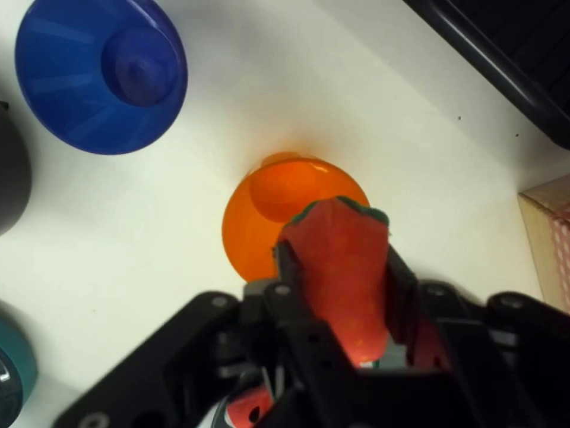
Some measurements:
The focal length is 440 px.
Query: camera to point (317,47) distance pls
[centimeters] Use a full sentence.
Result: Measured from the camera, point (317,47) is 27.2 cm away.
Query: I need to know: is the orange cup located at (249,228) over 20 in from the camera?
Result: nope
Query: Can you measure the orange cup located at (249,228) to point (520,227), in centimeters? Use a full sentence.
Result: From the orange cup located at (249,228) to point (520,227) it is 19.4 cm.
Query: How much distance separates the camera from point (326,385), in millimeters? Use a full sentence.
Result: Point (326,385) sits 83 mm from the camera.
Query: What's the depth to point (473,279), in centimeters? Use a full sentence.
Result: Seen from the camera, point (473,279) lies at a depth of 33.5 cm.
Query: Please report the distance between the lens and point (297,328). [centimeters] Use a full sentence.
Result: Point (297,328) lies at roughly 10.2 cm from the camera.
